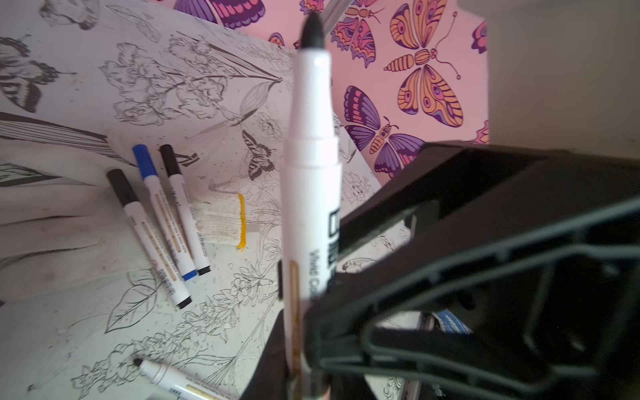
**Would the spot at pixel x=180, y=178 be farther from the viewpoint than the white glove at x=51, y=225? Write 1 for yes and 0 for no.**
1

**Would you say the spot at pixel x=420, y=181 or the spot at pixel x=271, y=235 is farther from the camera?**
the spot at pixel x=271, y=235

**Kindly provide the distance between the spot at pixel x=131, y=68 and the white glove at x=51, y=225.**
21.4 cm

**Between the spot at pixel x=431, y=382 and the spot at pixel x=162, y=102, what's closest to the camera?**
the spot at pixel x=431, y=382

